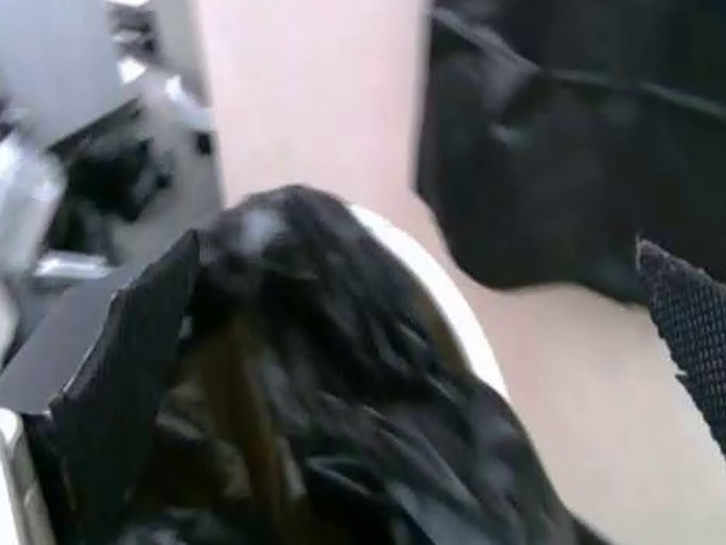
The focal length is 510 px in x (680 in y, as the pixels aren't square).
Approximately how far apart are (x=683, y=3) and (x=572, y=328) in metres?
0.276

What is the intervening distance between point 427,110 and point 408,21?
0.105 m

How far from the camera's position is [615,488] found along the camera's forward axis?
0.583m

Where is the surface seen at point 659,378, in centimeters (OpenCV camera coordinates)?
(28.6, 7.6, 49.3)

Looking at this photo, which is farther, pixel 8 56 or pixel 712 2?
pixel 8 56

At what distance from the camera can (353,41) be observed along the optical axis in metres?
0.575

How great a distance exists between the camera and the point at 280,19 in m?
0.637

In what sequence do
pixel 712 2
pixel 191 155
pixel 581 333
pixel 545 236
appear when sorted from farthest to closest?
1. pixel 191 155
2. pixel 581 333
3. pixel 545 236
4. pixel 712 2

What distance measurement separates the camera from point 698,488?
0.512 metres

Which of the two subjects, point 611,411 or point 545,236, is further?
point 611,411

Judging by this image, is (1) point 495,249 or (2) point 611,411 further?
(2) point 611,411

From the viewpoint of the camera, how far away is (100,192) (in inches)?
41.96

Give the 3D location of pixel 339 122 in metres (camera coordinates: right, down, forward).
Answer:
(-0.029, -0.144, 0.641)

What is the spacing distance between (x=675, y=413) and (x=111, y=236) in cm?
101.1

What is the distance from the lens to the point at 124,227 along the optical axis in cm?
108.5

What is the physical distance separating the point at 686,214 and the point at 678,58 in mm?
91

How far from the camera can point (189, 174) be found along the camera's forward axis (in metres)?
1.232

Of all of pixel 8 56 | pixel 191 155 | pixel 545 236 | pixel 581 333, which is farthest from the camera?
pixel 191 155

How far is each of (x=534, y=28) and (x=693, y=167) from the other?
5.50 inches

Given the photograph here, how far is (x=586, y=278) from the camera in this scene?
1.396ft

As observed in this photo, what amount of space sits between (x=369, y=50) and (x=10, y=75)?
0.908m

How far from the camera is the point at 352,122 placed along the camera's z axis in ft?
2.062

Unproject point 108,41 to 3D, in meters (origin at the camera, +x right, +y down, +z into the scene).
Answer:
(-0.624, -0.426, 1.214)
